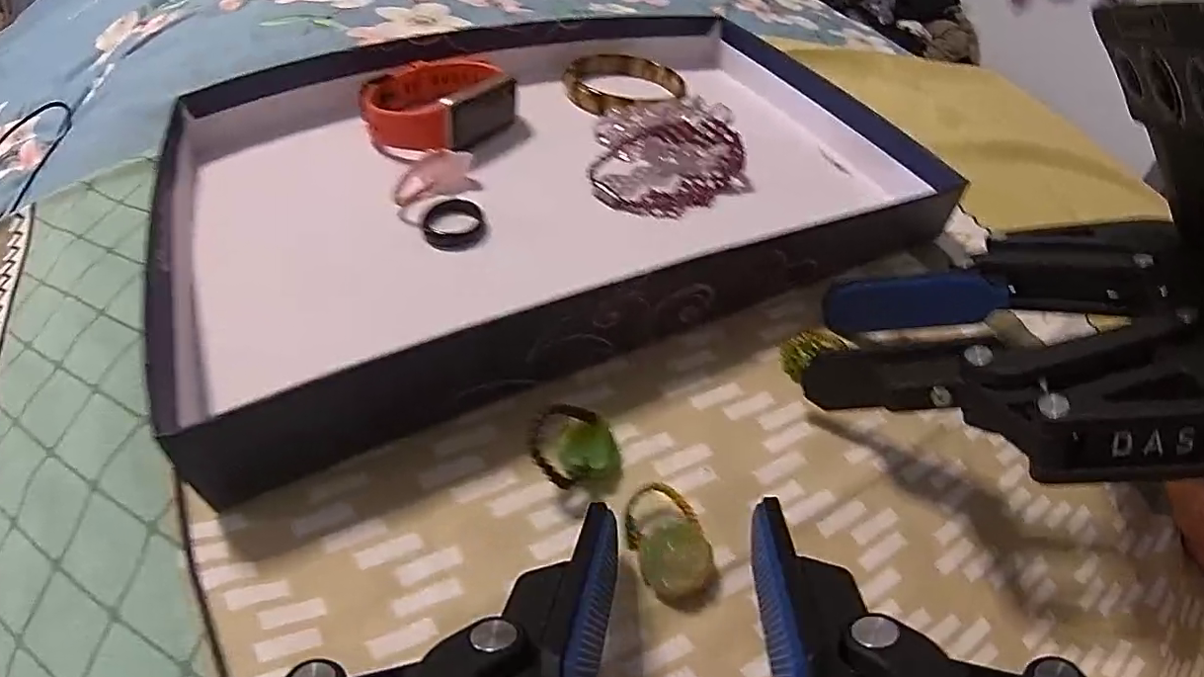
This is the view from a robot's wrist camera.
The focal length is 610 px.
Mirror the photo across its vertical centre line. From the green pendant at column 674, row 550, which way is the orange watch now, right or left? Right
If this photo were mirrored by mistake, on which side of the green pendant would the orange watch appear, left or right? Right
Considering only the orange watch and the green pendant, is the orange watch in the foreground or the background? The background
Would the green pendant lead if the orange watch and the green pendant got reeled in toward the camera together? Yes
If you crop this photo from the bottom edge upward, is the orange watch the last of the two to be cut away, compared with the green pendant? Yes
